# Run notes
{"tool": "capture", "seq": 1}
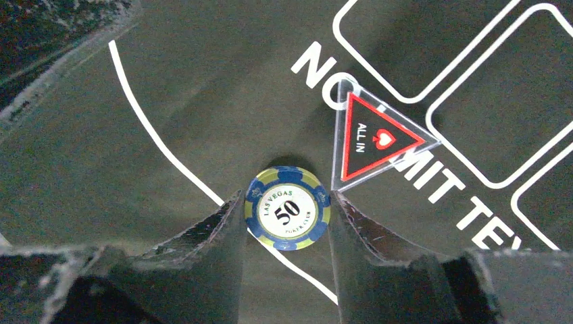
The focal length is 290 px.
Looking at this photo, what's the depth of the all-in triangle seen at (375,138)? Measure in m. Looks like 0.172 metres.
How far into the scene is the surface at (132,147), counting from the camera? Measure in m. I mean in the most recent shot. Looks like 0.189 metres.
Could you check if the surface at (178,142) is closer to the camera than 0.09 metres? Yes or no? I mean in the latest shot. no
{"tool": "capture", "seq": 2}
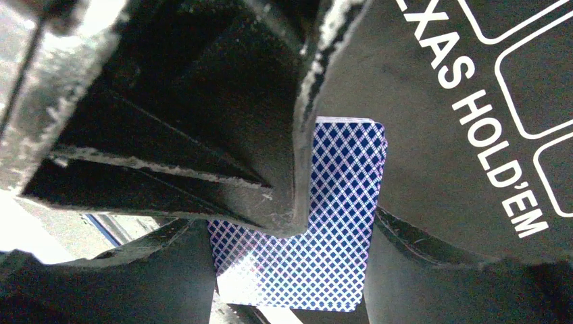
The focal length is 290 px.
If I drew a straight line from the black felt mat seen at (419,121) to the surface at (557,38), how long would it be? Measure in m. The distance is about 0.093 metres.
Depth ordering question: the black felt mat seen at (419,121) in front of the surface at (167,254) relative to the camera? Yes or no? no
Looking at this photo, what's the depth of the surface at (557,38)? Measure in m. 0.181 metres or so.
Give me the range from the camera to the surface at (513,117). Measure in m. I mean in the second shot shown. It's 0.203 metres away.
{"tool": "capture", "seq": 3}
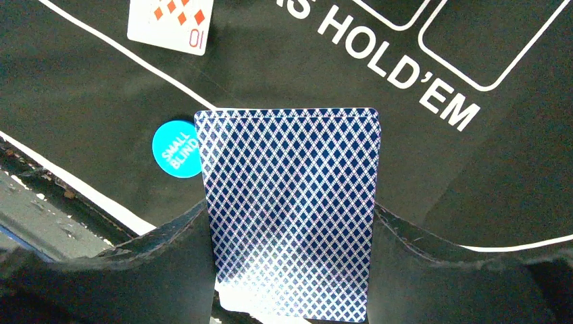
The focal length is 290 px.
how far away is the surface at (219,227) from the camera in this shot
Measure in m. It's about 0.112 metres away.
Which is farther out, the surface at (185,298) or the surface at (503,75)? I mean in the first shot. The surface at (503,75) is the more distant one.
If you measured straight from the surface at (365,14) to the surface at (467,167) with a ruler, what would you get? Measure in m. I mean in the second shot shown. They're about 0.137 metres apart.
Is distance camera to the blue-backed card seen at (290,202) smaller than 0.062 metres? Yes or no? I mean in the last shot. no
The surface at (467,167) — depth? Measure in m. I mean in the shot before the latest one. Looks like 0.223 metres.
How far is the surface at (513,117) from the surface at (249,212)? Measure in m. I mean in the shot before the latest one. Best guess: 0.212 metres.
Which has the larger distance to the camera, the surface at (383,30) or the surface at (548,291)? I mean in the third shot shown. Looks like the surface at (383,30).
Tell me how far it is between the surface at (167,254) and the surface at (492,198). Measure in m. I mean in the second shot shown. It comes to 0.248 metres.
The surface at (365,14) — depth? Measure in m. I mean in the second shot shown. It's about 0.188 metres away.
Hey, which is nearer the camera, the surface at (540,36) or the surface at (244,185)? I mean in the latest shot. The surface at (244,185) is nearer.
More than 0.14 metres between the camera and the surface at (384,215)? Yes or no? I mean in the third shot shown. no
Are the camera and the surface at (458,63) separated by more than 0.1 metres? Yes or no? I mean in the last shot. yes
